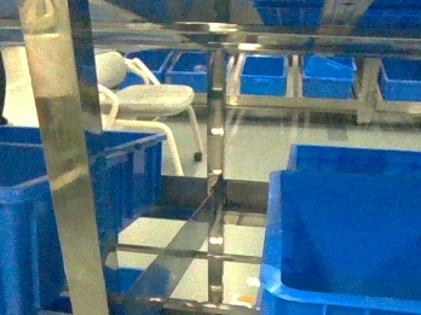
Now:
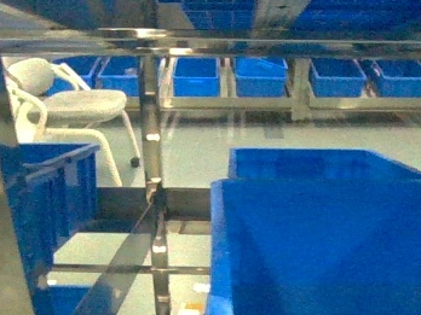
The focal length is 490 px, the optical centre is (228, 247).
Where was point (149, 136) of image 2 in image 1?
[214, 131]
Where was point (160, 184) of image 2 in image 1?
[221, 175]
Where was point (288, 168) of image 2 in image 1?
[348, 166]
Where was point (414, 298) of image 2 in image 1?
out of view
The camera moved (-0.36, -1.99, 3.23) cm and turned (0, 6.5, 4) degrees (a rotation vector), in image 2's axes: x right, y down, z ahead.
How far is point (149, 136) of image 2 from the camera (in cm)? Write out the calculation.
Match in image 1: (214, 131)
Lens distortion: small
Corrected for the turn = (214, 131) rotated by (0, -6.5, -4) degrees = (150, 133)
Parallax in y = 133 - 136 = -3 px, too small to triangulate
Depth by eye ~ 105.4 cm
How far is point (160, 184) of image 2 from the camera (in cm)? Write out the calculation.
Match in image 1: (221, 175)
Lens distortion: small
Corrected for the turn = (221, 175) rotated by (0, -6.5, -4) degrees = (160, 177)
Parallax in y = 177 - 184 = -7 px, too small to triangulate
Depth by eye ~ 111.3 cm
